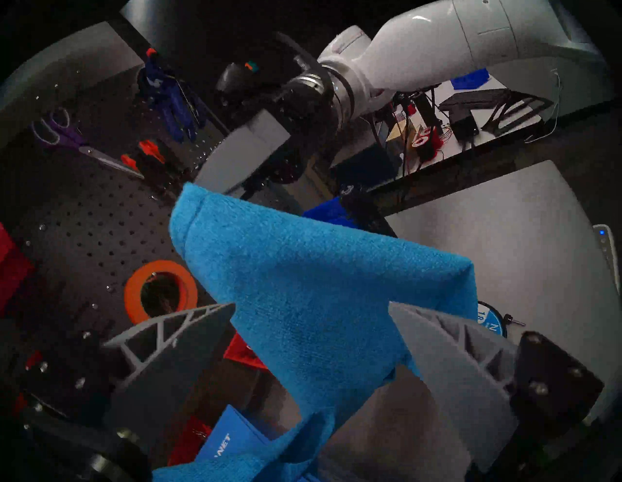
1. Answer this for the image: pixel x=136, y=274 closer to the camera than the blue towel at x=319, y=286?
no
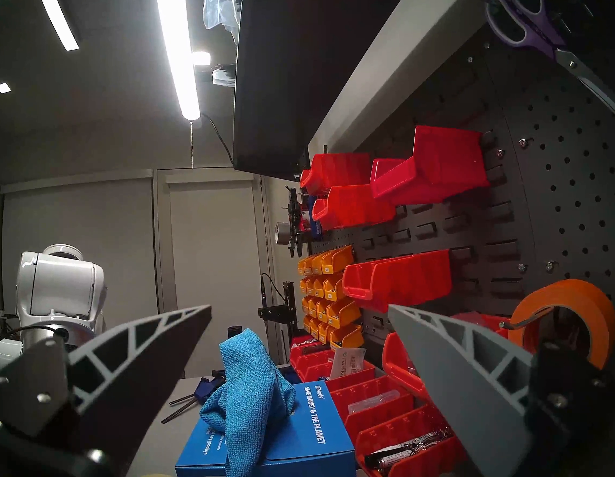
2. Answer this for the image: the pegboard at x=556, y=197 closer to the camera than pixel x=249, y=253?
yes
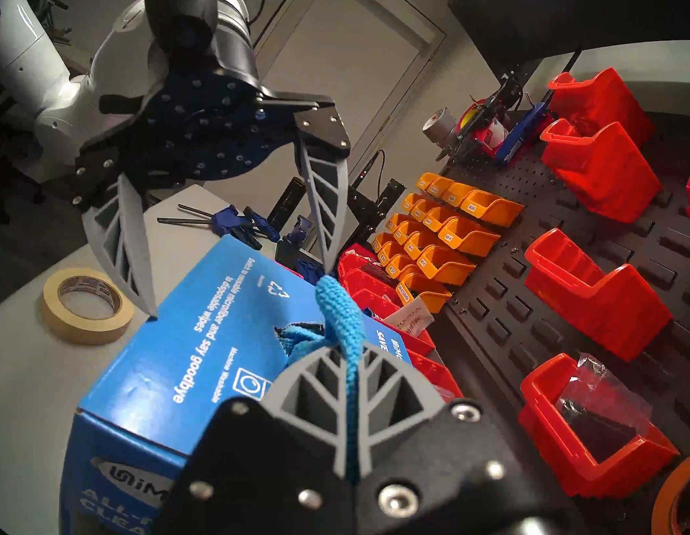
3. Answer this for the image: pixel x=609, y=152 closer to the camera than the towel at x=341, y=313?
no
